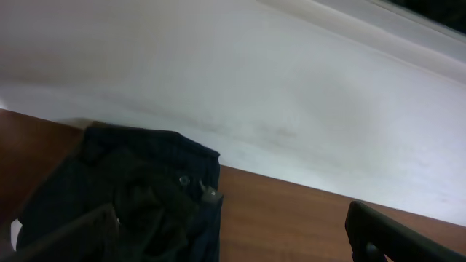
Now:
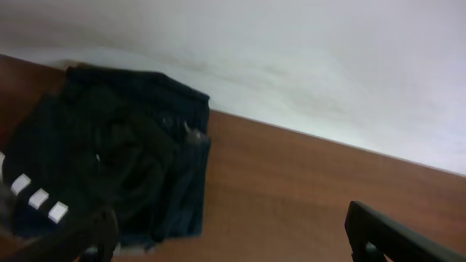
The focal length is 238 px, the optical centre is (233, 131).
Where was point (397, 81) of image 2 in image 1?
[390, 144]
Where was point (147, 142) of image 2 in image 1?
[168, 203]
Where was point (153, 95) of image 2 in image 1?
[168, 154]
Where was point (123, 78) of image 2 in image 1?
[140, 138]
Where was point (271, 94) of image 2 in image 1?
[279, 152]
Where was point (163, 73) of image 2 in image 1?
[178, 133]
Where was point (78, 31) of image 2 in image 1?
[103, 95]
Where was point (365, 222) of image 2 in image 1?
on the gripper
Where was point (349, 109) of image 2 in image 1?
[347, 165]
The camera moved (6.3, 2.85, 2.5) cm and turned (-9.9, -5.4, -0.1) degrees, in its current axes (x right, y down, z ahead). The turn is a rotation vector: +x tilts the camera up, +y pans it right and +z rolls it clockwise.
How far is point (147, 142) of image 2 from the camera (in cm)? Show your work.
In image 1: (168, 203)
Lens distortion: small
Corrected for the turn = (168, 203) rotated by (9.9, 5.4, 0.1) degrees = (193, 159)
Shift in x = 193 − 147 = 46 px
Pixels from centre = 193 − 233 = -40 px
Depth = (focal length × move right − pixels from centre × move ahead) / shift = (238 × 6.3 − (-40) × 2.5) / 46 = (1499.4 − (-100)) / 46 = 1599.4 / 46 = 34.8 cm
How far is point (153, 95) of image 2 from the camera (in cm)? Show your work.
In image 1: (168, 154)
Lens distortion: small
Corrected for the turn = (168, 154) rotated by (9.9, 5.4, 0.1) degrees = (192, 113)
Shift in x = 192 − 153 = 39 px
Pixels from centre = 192 − 233 = -41 px
Depth = (focal length × move right − pixels from centre × move ahead) / shift = (238 × 6.3 − (-41) × 2.5) / 39 = (1499.4 − (-102.5)) / 39 = 1601.9 / 39 = 41.1 cm
